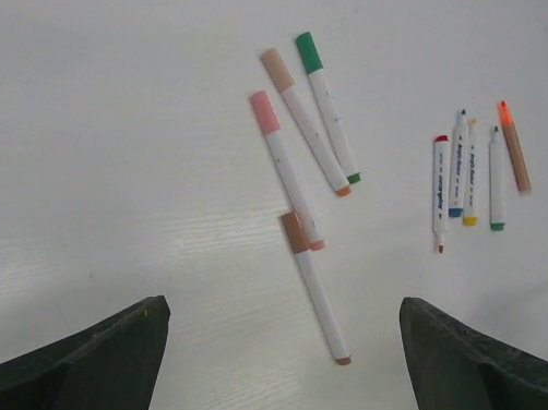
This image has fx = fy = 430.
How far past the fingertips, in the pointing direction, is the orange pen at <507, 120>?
About 32.1 cm.
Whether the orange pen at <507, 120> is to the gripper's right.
Yes.
